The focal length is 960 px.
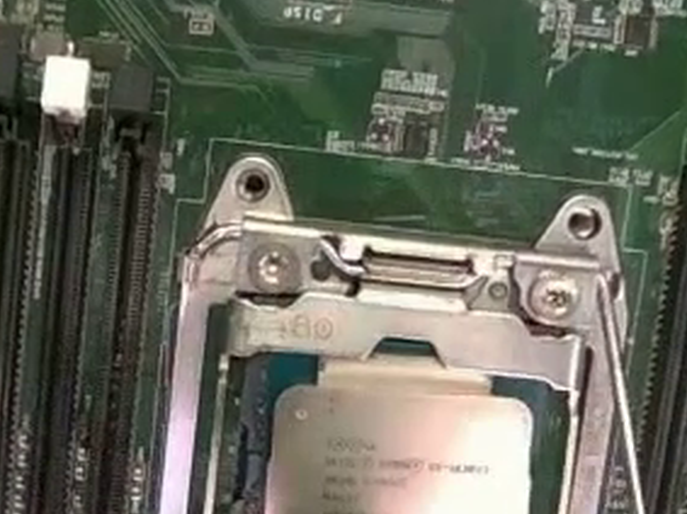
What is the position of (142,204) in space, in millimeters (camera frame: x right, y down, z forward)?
(-34, -9, 159)

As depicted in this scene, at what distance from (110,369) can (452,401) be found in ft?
0.191

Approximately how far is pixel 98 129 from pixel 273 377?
0.165 feet

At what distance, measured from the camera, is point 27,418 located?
0.534ft

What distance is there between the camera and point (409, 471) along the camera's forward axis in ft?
0.531

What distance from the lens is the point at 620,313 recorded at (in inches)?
6.67

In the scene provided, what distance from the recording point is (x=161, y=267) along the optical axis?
0.162m

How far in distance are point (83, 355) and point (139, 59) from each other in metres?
0.051

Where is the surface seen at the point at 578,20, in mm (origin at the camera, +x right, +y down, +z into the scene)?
(39, -40, 164)

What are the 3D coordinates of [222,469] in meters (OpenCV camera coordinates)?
(-0.021, 0.037, 0.165)

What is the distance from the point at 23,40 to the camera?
15.6 cm

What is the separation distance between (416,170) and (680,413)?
63 millimetres

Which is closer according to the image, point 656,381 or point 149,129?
point 149,129

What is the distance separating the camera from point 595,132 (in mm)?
166

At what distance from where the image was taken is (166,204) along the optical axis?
16.1 centimetres

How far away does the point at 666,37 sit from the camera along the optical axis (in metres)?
0.165

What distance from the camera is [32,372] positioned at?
0.162 m

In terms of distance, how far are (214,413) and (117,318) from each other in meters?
0.023

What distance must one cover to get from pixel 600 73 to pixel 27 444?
0.383 ft
